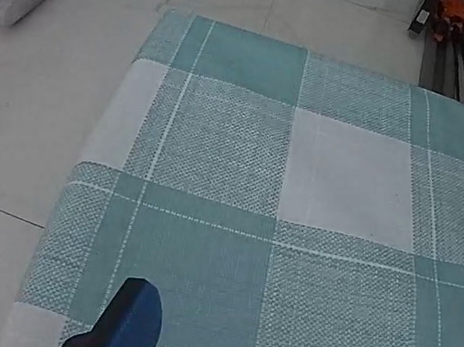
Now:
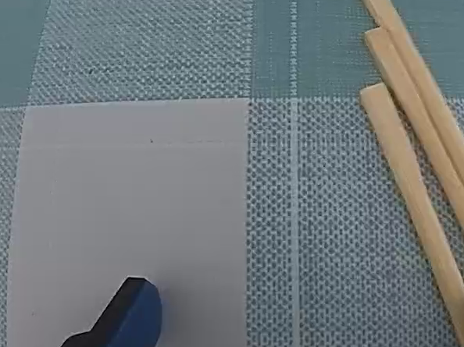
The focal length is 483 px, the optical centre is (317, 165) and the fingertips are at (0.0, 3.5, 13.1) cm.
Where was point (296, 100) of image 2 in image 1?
out of view
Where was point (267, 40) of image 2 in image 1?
out of view
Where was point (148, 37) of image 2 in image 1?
[348, 340]
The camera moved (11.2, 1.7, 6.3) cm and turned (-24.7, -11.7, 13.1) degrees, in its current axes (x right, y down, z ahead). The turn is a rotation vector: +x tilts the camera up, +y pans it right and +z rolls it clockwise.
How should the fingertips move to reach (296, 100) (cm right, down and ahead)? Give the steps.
Match in image 1: out of view, so can't triangulate
Depth ≈ 13.3 cm
Right of the camera = (x − centre x) × depth / focal length = (296 − 317) × 13.3 / 483 = -0.6 cm
Down from the camera = (y − centre y) × depth / focal length = (100 − 165) × 13.3 / 483 = -1.8 cm
Offset = (right, down, depth) − fingertips = (-0.6, -1.8, 13.3) − (0.0, 3.5, 13.1) = (-0.6, -5.3, 0.2) cm
If I closed now, would that point be between the fingertips? no
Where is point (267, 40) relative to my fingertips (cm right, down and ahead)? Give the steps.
Match in image 1: out of view, so can't triangulate
Depth ≈ 13.7 cm
Right of the camera ≈ -1.5 cm
Down from the camera ≈ -3.7 cm
Offset = (right, down, depth) − fingertips = (-1.5, -3.7, 13.7) − (0.0, 3.5, 13.1) = (-1.5, -7.2, 0.6) cm
If I closed now, would that point be between the fingertips? no
